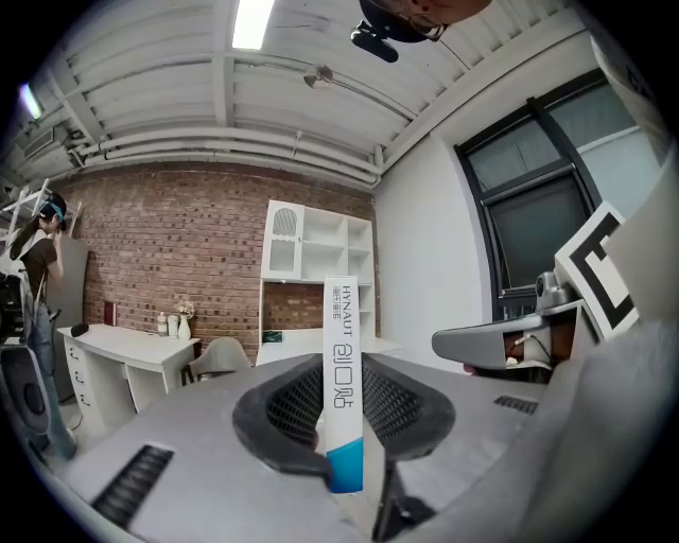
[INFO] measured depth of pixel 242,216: 1.43 m
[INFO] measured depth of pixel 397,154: 1.60 m
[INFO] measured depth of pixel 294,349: 1.06 m
